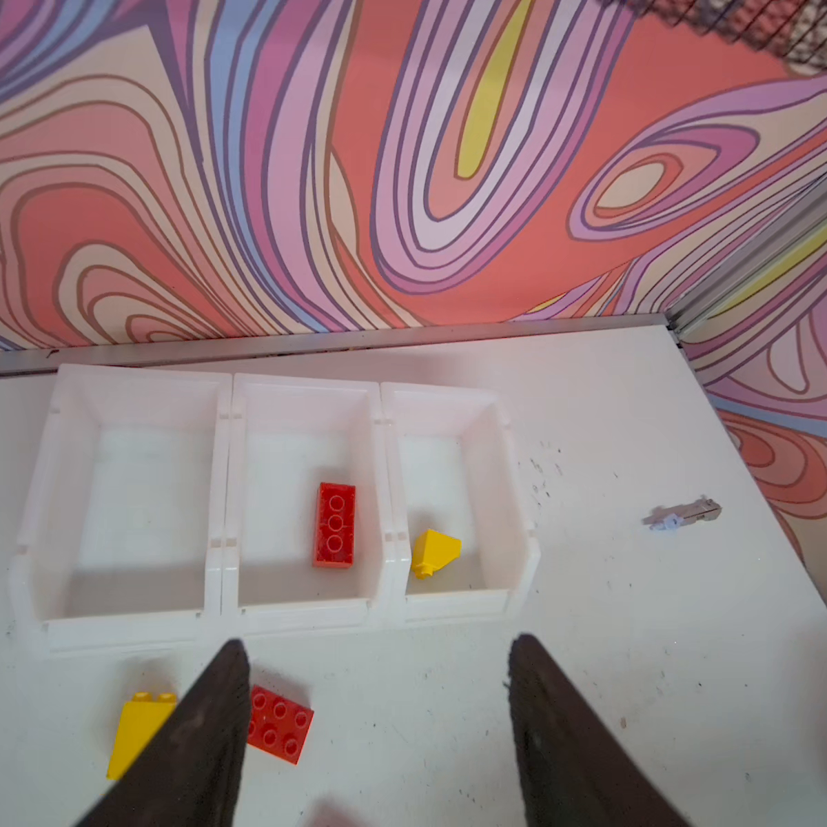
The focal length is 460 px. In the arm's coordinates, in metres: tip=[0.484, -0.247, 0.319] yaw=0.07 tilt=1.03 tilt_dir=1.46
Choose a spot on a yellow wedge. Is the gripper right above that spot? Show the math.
Yellow wedge: pixel (436, 553)
Going straight down, the gripper lands at: (257, 692)
Error right in the picture ≈ 0.134 m
Error up in the picture ≈ 0.095 m
Picture right, in the arm's axes = (cos(yaw), sin(yaw)) = (cos(0.07), sin(0.07)) = (0.998, 0.070)
Picture up, in the arm's axes = (-sin(yaw), cos(yaw)) = (-0.070, 0.998)
Move = error right · picture right + error up · picture up = 0.134 · (0.998, 0.070) + 0.095 · (-0.070, 0.998) = (0.127, 0.104) m
New position = tip + move = (0.484, -0.247) + (0.127, 0.104) = (0.611, -0.143) m
Distance to move = √(0.127² + 0.104²) = 0.164 m
Lined up (within 0.02 m)? 0.164 ≥ 0.02, so no
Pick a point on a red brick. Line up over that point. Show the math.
Red brick: pixel (336, 525)
Going straight down, the gripper lands at: (257, 692)
Error right in the picture ≈ 0.051 m
Error up in the picture ≈ 0.115 m
Picture right, in the arm's axes = (cos(yaw), sin(yaw)) = (cos(0.07), sin(0.07)) = (0.998, 0.070)
Picture up, in the arm's axes = (-sin(yaw), cos(yaw)) = (-0.070, 0.998)
Move = error right · picture right + error up · picture up = 0.051 · (0.998, 0.070) + 0.115 · (-0.070, 0.998) = (0.043, 0.118) m
New position = tip + move = (0.484, -0.247) + (0.043, 0.118) = (0.527, -0.129) m
Distance to move = √(0.043² + 0.118²) = 0.126 m
Lined up before moving (within 0.02 m)? 0.126 ≥ 0.02, so no
